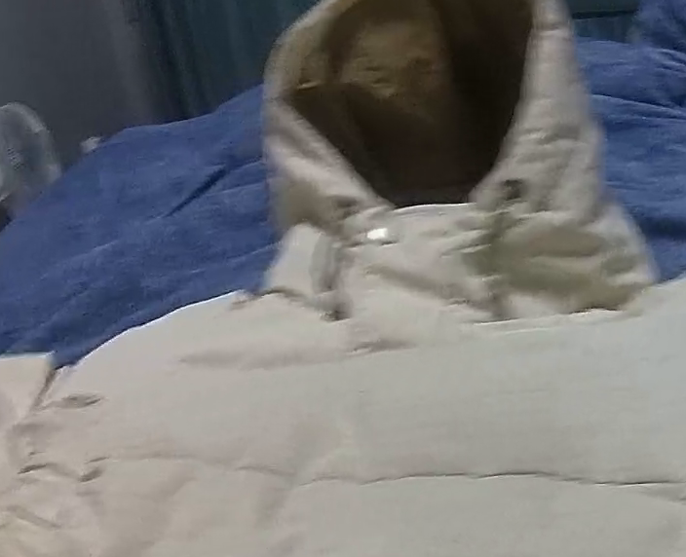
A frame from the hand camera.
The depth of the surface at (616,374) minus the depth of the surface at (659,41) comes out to -0.472 meters.
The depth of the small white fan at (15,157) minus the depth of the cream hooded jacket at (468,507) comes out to 1.488 meters.
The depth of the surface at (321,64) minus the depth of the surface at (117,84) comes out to -1.981 meters.
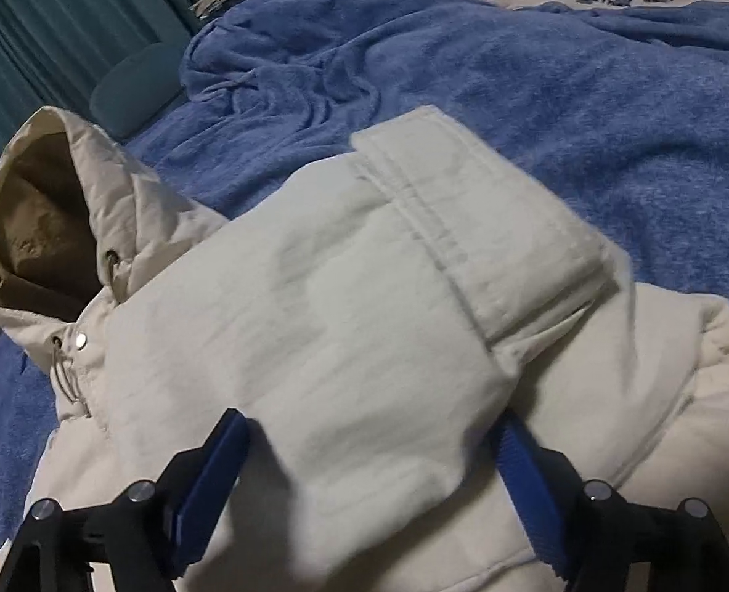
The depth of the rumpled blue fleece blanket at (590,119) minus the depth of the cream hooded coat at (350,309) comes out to 0.093 meters.
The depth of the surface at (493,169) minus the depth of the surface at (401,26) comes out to -0.276 meters.
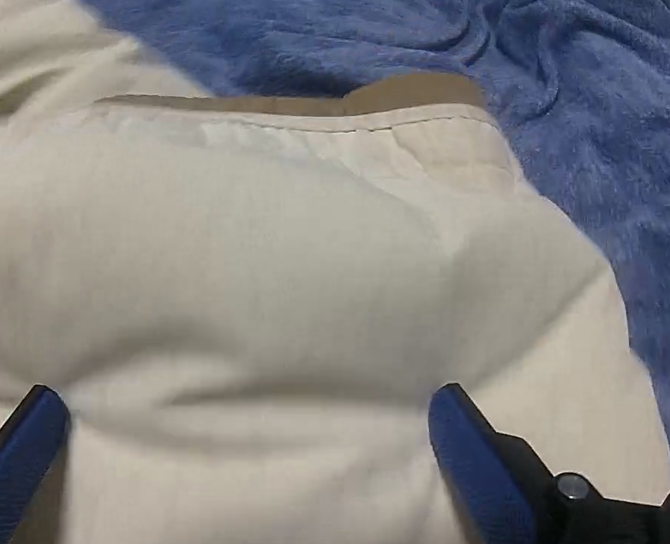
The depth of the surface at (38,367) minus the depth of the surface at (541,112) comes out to -0.233 meters.
